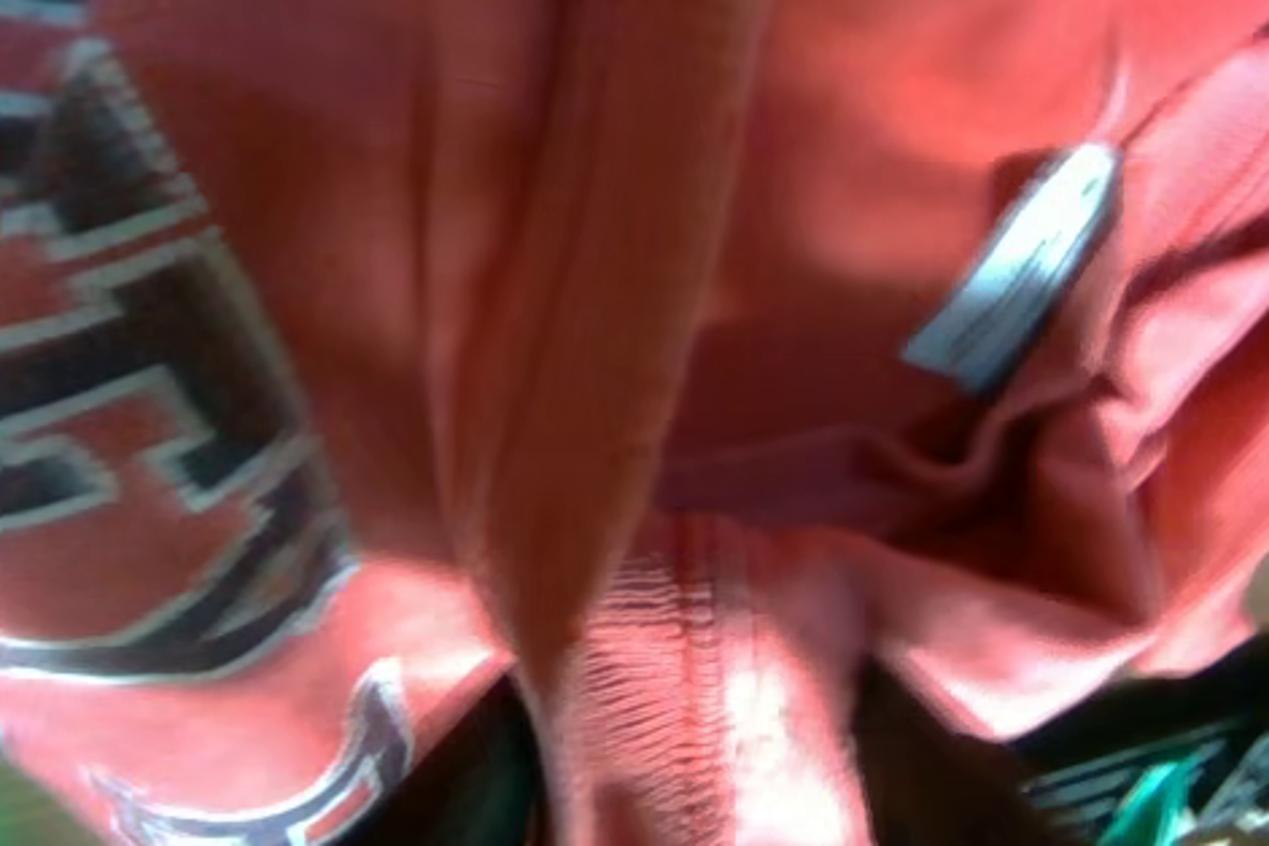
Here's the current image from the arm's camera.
[request] How long is the white tag seen at [971, 343] physically?
[reply] around 3.1cm
[request] Find which of the white tag seen at [971, 343] and the cloth seen at [408, 230] lies farther from the camera.
[reply] the white tag
